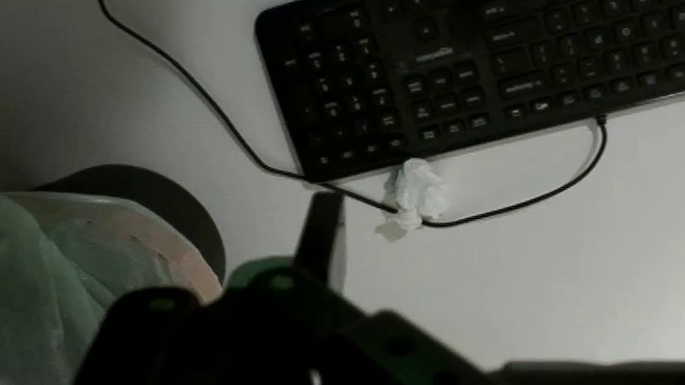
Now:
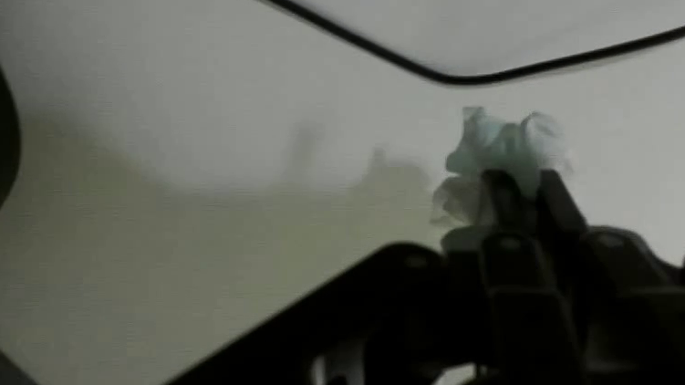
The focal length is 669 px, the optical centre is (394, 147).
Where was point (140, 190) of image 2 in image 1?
hidden
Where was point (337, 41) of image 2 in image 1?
[380, 213]
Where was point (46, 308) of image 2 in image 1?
hidden
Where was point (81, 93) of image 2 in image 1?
[256, 244]
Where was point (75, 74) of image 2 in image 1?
[254, 235]
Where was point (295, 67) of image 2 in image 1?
[361, 226]
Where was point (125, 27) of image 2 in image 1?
[281, 212]
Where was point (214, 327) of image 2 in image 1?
hidden
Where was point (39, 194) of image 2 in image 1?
hidden
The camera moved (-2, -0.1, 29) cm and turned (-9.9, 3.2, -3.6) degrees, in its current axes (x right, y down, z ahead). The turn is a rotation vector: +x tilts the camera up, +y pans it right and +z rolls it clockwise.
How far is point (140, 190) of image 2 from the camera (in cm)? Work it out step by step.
Same point in image 1: hidden, so can't triangulate
Depth ≈ 30.9 cm
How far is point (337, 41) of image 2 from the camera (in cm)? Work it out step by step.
Same point in image 1: (380, 213)
Lens distortion: small
With the camera's turn undone = (380, 213) rotated by (9.9, -3.2, 3.6) degrees = (342, 95)
Parallax in y = 95 - 41 = 54 px
Pixels from centre = 95 - 147 = -52 px
Depth = (focal length × move down - pixels from centre × move ahead) / parallax = (669 × (-0.1) - (-52) × 29) / 54 = (-66.9 - (-1508)) / 54 = 1441.1 / 54 = 26.7 cm
